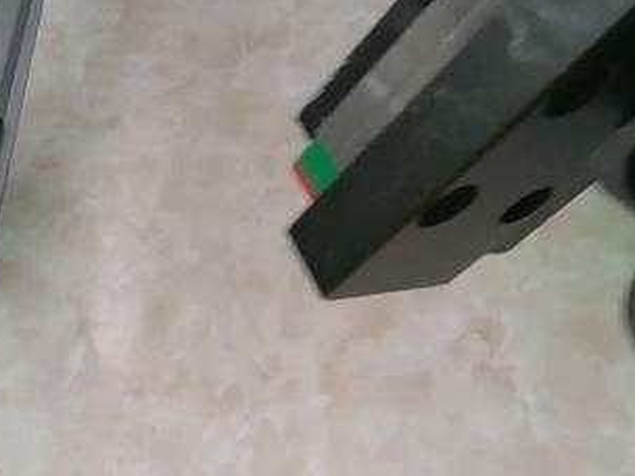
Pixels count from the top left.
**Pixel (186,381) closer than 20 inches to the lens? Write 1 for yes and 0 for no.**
1

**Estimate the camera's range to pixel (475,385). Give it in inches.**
14.8 inches

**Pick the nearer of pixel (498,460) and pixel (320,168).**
pixel (320,168)

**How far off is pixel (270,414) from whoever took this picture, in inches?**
15.0 inches

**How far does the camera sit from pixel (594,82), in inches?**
2.7 inches

